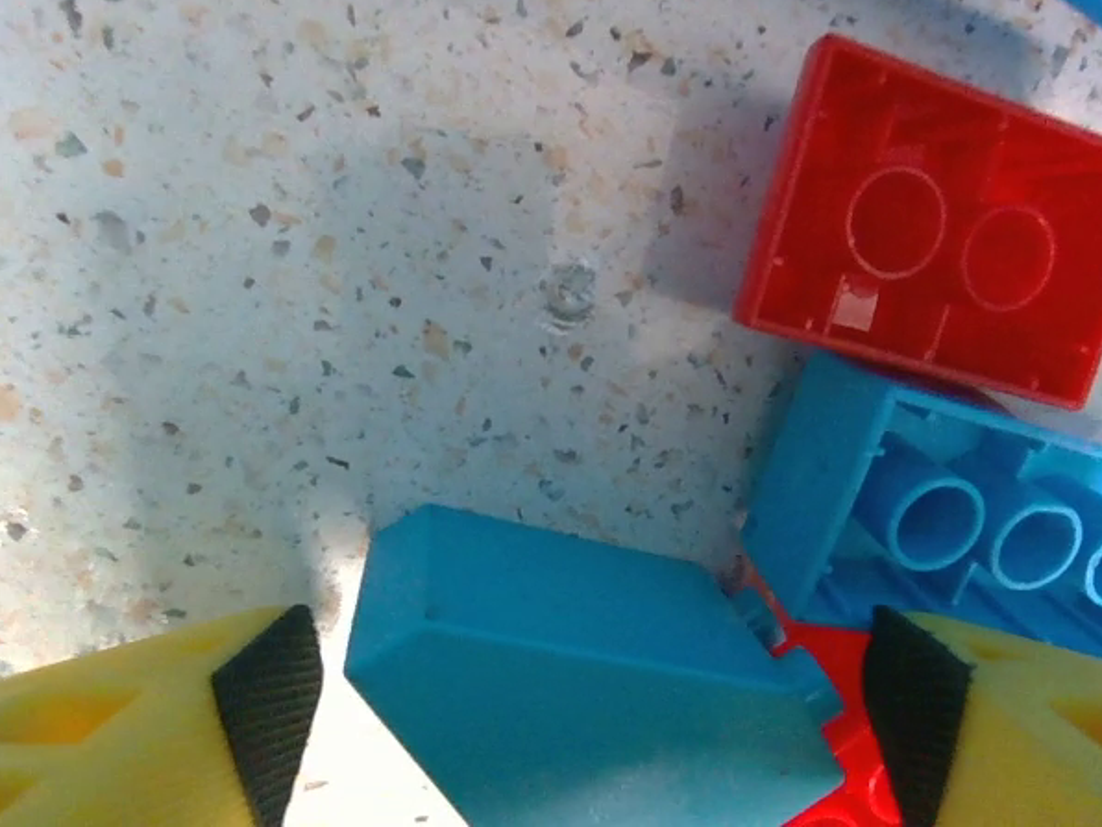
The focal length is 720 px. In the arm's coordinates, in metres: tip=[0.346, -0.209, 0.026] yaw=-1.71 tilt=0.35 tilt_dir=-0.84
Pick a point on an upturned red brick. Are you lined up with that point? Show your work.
Upturned red brick: pixel (951, 217)
Where the gripper would land: (590, 646)
Error right in the image: about 0.043 m
Error up in the image: about 0.054 m
Image right, in the arm's axes = (cos(yaw), sin(yaw)) = (cos(-1.71), sin(-1.71)) = (-0.139, -0.990)
Image up, in the arm's axes = (-sin(yaw), cos(yaw)) = (0.990, -0.139)
Move = error right * image right + error up * image up = 0.043 * (-0.139, -0.990) + 0.054 * (0.990, -0.139) = (0.047, -0.050) m
Goal = tip + move = (0.346, -0.209) + (0.047, -0.050) = (0.393, -0.259) m
Length of the move = sqrt(0.047^2 + (-0.050)^2) = 0.069 m
Lined up (within 0.02 m)? 0.069 >= 0.02, so no
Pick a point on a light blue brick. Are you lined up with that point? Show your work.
Light blue brick: pixel (544, 652)
Where the gripper would land: (590, 646)
Error right in the image: about -0.008 m
Error up in the image: about 0.008 m
Image right, in the arm's axes = (cos(yaw), sin(yaw)) = (cos(-1.71), sin(-1.71)) = (-0.139, -0.990)
Image up, in the arm's axes = (-sin(yaw), cos(yaw)) = (0.990, -0.139)
Move = error right * image right + error up * image up = -0.008 * (-0.139, -0.990) + 0.008 * (0.990, -0.139) = (0.009, 0.007) m
Goal = tip + move = (0.346, -0.209) + (0.009, 0.007) = (0.355, -0.202) m
Length of the move = sqrt(0.009^2 + 0.007^2) = 0.011 m
Lined up (within 0.02 m)? 0.011 < 0.02, so yes
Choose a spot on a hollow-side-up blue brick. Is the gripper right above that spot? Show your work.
Hollow-side-up blue brick: pixel (997, 531)
Where the gripper would land: (590, 646)
Error right in the image: about 0.052 m
Error up in the image: about 0.014 m
Image right, in the arm's axes = (cos(yaw), sin(yaw)) = (cos(-1.71), sin(-1.71)) = (-0.139, -0.990)
Image up, in the arm's axes = (-sin(yaw), cos(yaw)) = (0.990, -0.139)
Move = error right * image right + error up * image up = 0.052 * (-0.139, -0.990) + 0.014 * (0.990, -0.139) = (0.007, -0.053) m
Goal = tip + move = (0.346, -0.209) + (0.007, -0.053) = (0.353, -0.262) m
Length of the move = sqrt(0.007^2 + (-0.053)^2) = 0.053 m
Lined up (within 0.02 m)? 0.053 >= 0.02, so no
